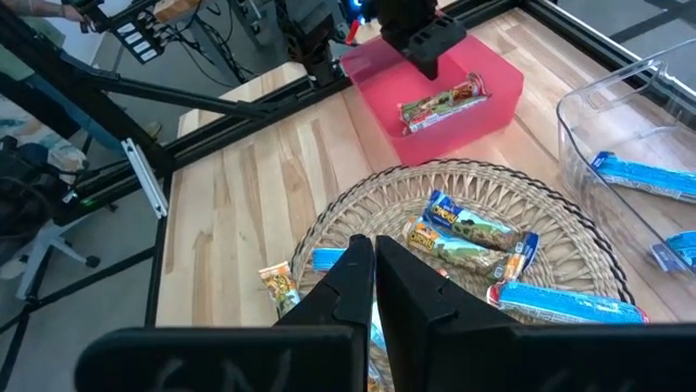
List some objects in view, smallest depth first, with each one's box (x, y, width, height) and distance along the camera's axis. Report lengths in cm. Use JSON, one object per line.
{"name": "blue snack bar", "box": [651, 231, 45, 40], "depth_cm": 31.2}
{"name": "colorful snack bar", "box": [486, 282, 163, 41], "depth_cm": 32.0}
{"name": "blue snack bar", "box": [592, 151, 104, 52], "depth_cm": 34.1}
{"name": "colorful snack bar", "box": [403, 218, 126, 63], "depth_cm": 35.9}
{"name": "round wicker tray", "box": [290, 159, 344, 145], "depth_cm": 35.9}
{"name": "colorful snack bar", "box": [423, 189, 115, 75], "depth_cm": 41.9}
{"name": "clear plastic bin", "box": [557, 40, 139, 281], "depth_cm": 42.5}
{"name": "colorful snack bar", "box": [259, 261, 41, 56], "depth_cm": 44.2}
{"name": "colorful snack bar", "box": [399, 73, 90, 62], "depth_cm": 50.8}
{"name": "pink plastic bin", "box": [341, 36, 182, 128], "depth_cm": 64.0}
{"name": "white office chair", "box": [0, 219, 100, 82], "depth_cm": 213.8}

